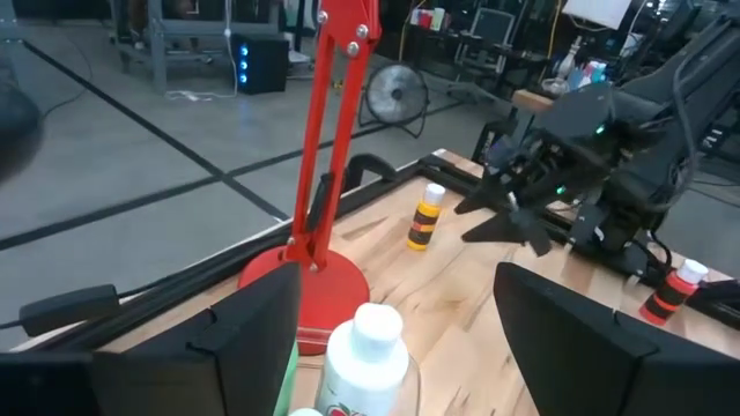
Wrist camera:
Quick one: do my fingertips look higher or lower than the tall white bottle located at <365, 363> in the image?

higher

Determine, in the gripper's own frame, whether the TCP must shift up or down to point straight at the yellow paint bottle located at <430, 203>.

down

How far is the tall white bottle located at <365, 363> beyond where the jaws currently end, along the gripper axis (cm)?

7.2

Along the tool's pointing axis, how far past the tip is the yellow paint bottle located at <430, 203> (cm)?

40.0

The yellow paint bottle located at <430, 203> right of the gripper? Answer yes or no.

yes

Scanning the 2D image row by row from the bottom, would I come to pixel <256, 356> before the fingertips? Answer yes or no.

yes

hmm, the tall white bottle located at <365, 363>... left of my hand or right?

left

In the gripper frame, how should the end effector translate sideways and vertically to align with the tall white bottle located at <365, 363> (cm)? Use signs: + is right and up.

-1.4, -9.7

